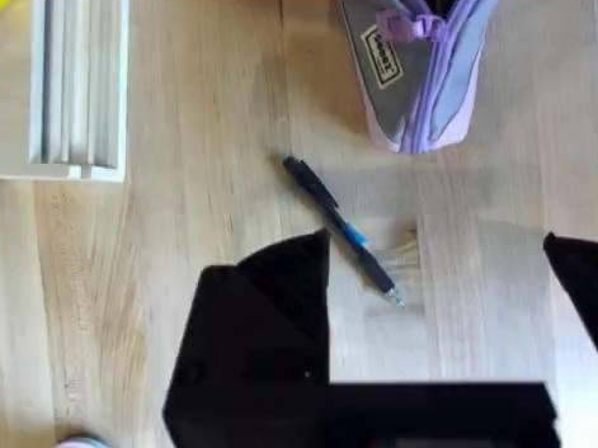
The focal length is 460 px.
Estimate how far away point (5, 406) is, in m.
0.405
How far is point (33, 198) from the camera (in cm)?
40.2
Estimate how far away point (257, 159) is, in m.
0.372
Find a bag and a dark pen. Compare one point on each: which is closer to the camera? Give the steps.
Bag: at (415, 42), depth ≈ 27.4 cm
Dark pen: at (297, 168), depth ≈ 35.6 cm
Comparison: 27.4 < 35.6
Closer to the camera: bag
